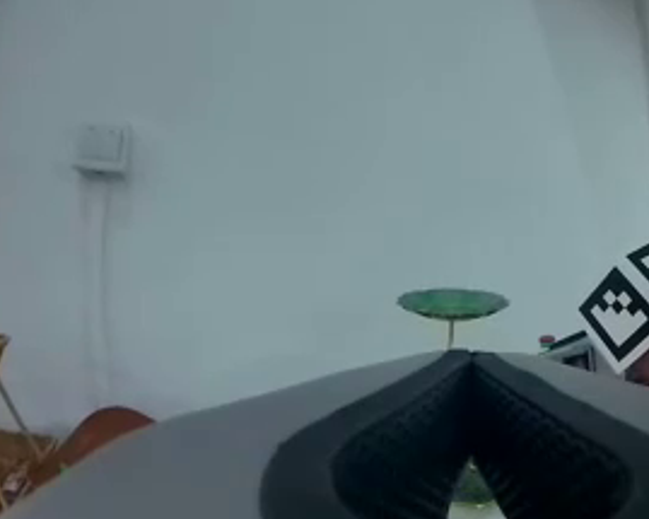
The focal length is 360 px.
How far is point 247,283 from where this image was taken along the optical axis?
2.366 ft

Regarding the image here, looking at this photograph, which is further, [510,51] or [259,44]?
[510,51]

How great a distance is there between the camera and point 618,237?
3.541 ft

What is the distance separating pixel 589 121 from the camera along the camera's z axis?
3.197 feet

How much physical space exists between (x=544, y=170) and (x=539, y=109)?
19.3cm

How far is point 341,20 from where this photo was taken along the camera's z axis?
697mm

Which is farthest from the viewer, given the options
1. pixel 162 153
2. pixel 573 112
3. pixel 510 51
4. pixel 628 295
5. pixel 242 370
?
pixel 573 112

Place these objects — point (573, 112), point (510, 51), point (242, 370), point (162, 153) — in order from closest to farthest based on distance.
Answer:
1. point (162, 153)
2. point (242, 370)
3. point (510, 51)
4. point (573, 112)

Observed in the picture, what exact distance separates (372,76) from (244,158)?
0.325 metres

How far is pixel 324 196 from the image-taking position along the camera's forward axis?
2.436ft

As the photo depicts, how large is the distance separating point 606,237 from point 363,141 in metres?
0.996

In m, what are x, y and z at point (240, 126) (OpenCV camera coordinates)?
(-0.167, -0.238, 0.681)

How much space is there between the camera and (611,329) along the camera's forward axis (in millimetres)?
206

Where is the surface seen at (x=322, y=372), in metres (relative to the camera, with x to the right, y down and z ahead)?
(-0.011, 0.230, 0.777)

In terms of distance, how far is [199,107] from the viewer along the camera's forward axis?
65.7cm

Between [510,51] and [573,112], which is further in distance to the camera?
[573,112]

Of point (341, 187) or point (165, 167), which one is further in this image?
point (341, 187)

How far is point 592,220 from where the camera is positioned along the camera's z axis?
1015 mm

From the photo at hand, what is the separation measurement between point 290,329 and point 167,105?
468 millimetres

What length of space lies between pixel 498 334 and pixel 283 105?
77.3 cm

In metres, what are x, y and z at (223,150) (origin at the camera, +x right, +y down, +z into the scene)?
(-0.192, -0.190, 0.680)

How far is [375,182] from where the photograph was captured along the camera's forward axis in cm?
76.8

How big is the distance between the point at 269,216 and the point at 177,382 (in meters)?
0.346
